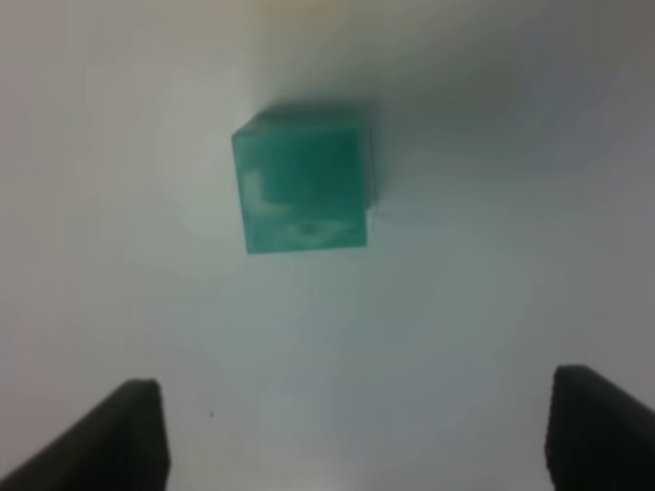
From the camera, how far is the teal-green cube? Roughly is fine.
19 cm
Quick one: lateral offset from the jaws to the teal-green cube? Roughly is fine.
1 cm to the left
